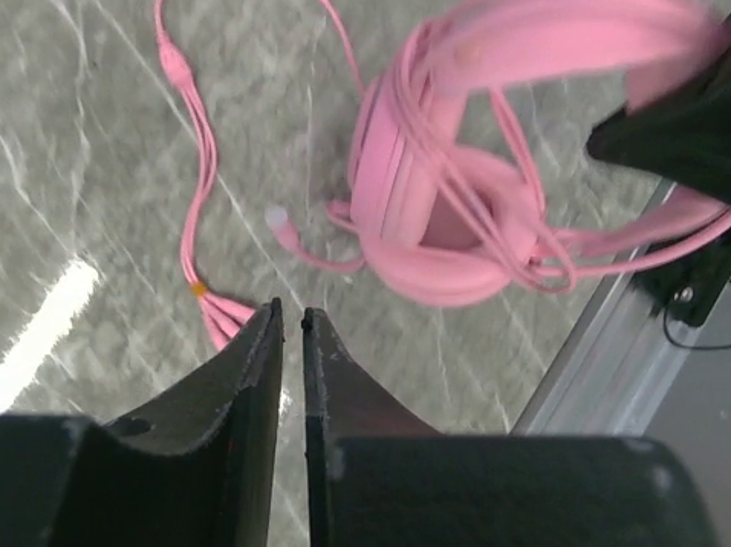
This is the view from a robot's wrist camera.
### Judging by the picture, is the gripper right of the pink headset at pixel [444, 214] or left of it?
left

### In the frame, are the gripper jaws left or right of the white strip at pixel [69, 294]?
right

